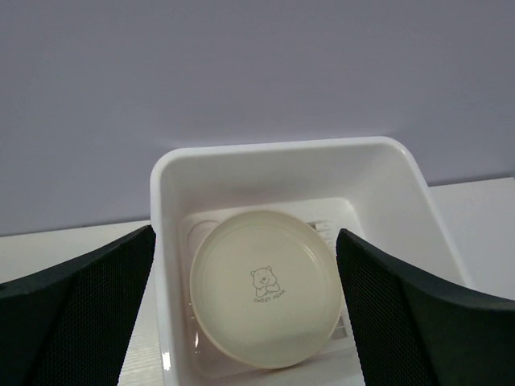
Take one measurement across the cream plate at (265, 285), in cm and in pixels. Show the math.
Actual size ≈ 19.9 cm
Edges: (250, 212), (281, 367)
Size in the image = √((281 - 250)² + (367 - 212)²) = 158 px
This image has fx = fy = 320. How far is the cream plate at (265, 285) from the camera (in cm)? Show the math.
Distance from the camera = focal length × actual size / size in the image = 320 × 19.9 / 158 = 40.3 cm
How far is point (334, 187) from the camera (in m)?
0.52
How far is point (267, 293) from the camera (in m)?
0.42
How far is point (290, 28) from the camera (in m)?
0.26
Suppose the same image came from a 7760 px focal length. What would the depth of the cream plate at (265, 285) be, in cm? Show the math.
Distance from the camera = focal length × actual size / size in the image = 7760 × 19.9 / 158 = 977.4 cm
